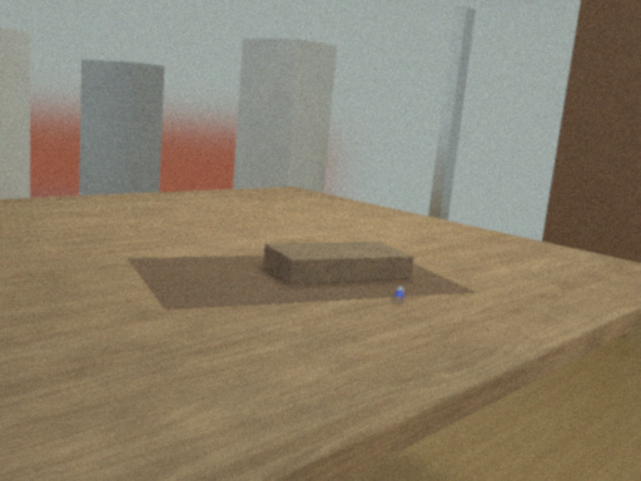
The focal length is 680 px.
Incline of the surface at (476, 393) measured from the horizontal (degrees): 89
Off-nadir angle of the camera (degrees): 78
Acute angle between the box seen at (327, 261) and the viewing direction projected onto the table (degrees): 62
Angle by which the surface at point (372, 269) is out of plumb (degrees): 0
